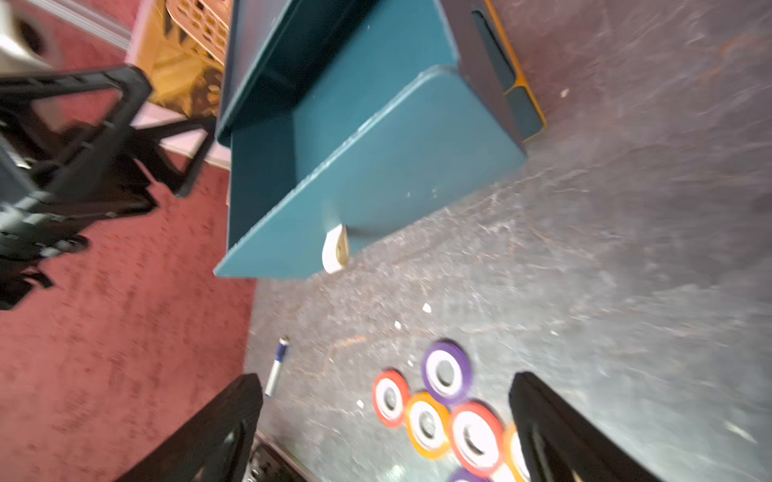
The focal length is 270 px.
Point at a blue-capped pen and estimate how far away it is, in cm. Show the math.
Location: (282, 340)
Opposite edges: (267, 396), (285, 337)
Apparent size = sqrt((285 - 267)**2 + (396 - 337)**2) = 62 px
Actual size ~ 11.8 cm
Distance from the camera = focal length * actual size / apparent size = 270 * 11.8 / 62 = 51.4 cm
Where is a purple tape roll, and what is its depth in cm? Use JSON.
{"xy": [448, 394], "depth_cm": 27.0}
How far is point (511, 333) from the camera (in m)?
0.25
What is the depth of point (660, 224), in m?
0.19
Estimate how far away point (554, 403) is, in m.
0.07
